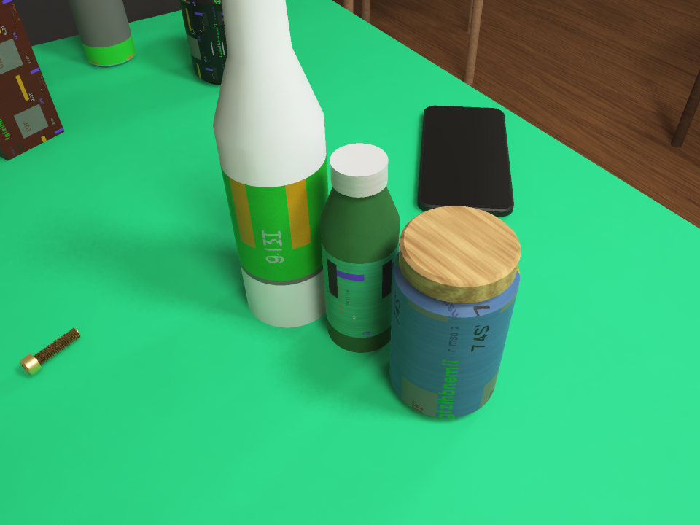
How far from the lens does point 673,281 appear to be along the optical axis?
0.434 metres

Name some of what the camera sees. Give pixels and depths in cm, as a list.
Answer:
- phone [465,160]: 53.2 cm
- jar [451,308]: 29.4 cm

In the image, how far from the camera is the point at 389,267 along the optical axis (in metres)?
0.352

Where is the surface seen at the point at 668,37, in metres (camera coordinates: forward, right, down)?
(2.182, 1.113, -0.787)

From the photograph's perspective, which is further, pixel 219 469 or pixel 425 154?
pixel 425 154

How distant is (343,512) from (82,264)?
0.889 feet

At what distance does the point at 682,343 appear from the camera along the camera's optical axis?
395 mm

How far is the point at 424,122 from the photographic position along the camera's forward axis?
0.576 metres

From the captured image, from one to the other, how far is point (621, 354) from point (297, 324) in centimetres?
20.6

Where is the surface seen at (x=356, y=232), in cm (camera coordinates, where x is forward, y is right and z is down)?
(32.9, 0.3, -1.6)

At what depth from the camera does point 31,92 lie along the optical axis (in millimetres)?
552

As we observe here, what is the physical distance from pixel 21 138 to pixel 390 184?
335 millimetres

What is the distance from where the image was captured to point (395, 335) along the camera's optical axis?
1.101ft

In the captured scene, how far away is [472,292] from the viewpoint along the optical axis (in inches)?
11.23

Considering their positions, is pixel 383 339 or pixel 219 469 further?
pixel 383 339

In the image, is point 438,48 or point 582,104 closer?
point 582,104

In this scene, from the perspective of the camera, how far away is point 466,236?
304mm

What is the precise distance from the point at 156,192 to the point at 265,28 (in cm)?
26.7
